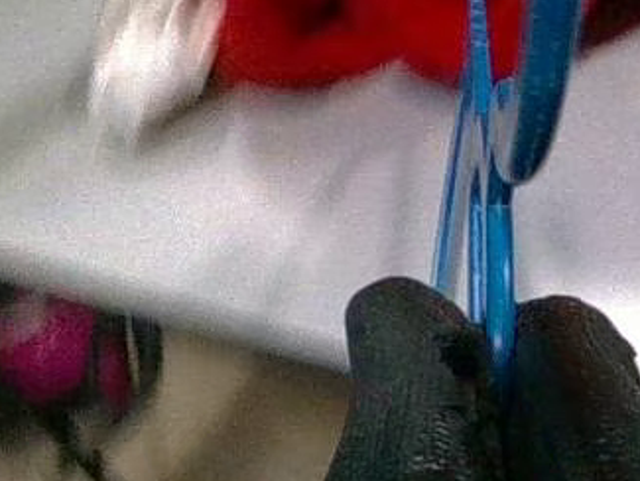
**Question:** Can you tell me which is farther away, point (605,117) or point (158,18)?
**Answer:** point (158,18)

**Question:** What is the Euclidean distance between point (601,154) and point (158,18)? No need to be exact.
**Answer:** about 0.23 meters

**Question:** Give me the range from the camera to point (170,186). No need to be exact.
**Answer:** about 0.32 meters

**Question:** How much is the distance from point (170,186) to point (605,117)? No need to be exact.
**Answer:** about 0.17 meters

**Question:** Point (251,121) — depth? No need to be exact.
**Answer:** about 0.33 meters

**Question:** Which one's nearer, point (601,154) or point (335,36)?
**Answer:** point (601,154)

